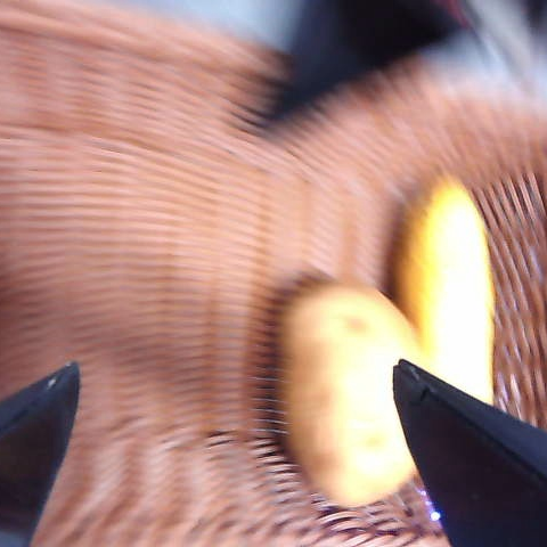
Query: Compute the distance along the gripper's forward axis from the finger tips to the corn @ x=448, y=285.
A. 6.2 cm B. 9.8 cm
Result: B. 9.8 cm
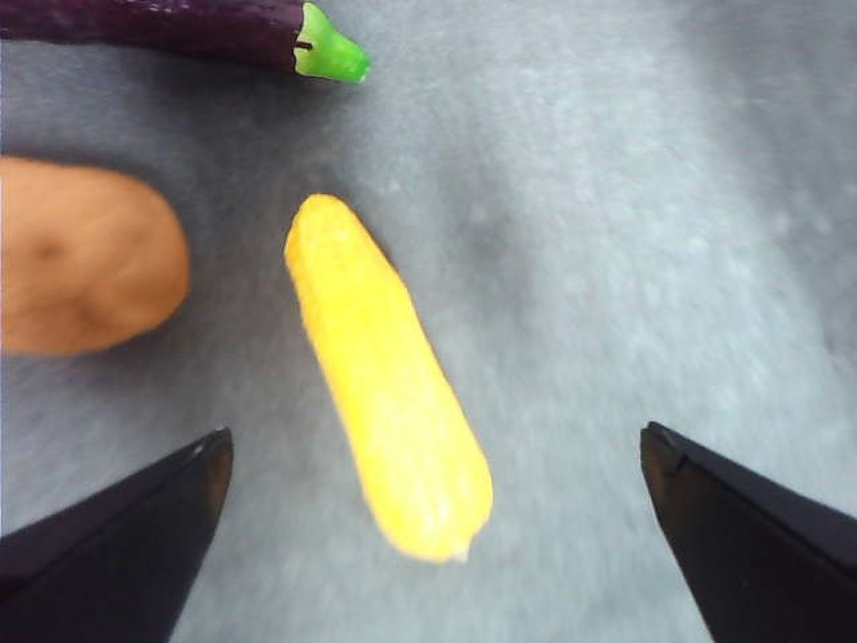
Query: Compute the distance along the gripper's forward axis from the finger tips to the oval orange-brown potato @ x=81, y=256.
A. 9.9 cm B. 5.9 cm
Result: B. 5.9 cm
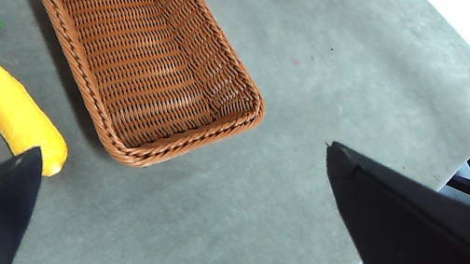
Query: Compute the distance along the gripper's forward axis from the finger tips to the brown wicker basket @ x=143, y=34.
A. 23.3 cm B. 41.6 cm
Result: B. 41.6 cm
